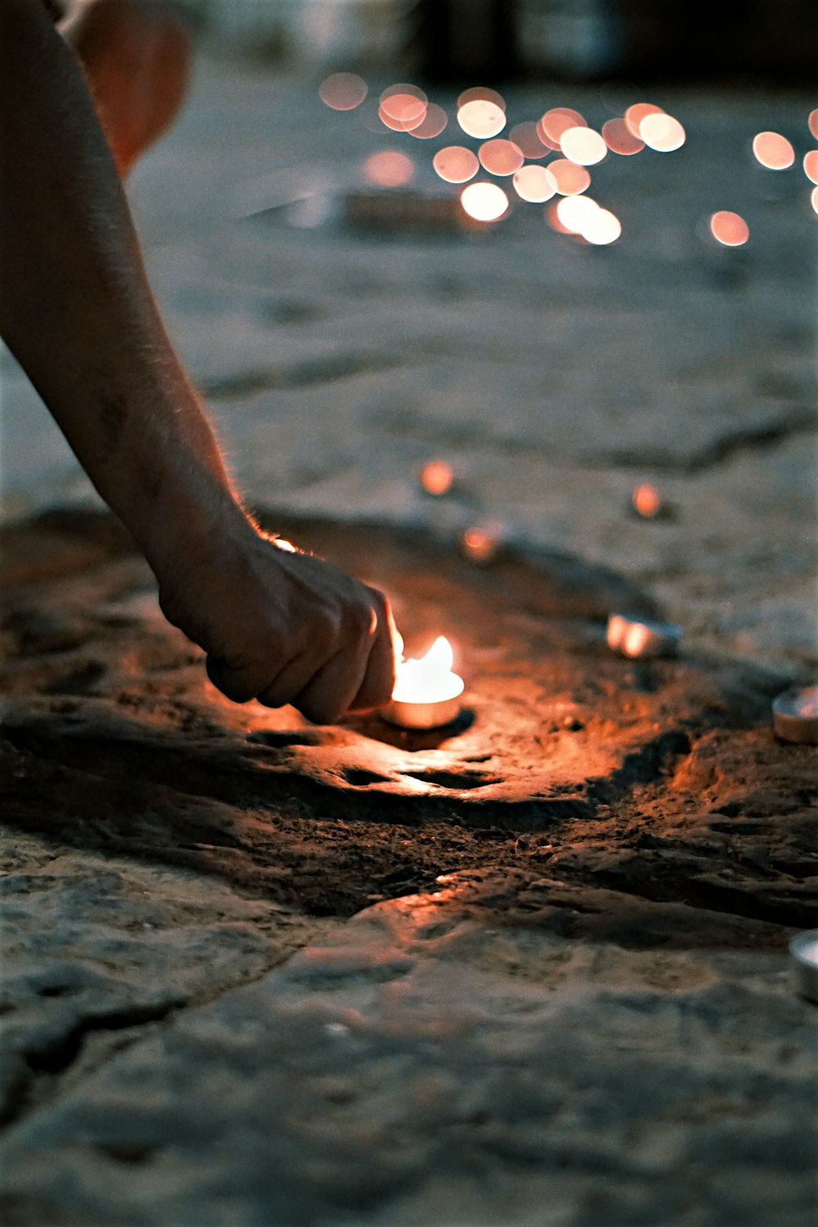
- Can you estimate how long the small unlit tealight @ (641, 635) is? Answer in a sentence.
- I'd put the small unlit tealight @ (641, 635) at 3.8 cm.
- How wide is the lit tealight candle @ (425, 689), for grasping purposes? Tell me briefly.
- About 3.3 cm.
